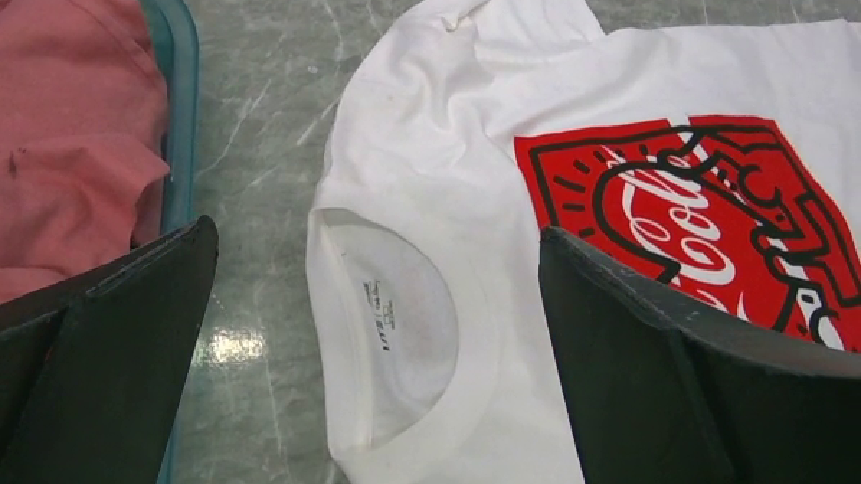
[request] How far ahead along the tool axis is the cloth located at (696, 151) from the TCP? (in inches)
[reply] 9.0 in in the pointing direction.
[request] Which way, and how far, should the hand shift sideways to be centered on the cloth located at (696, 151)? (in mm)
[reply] About 251 mm to the right, I think.
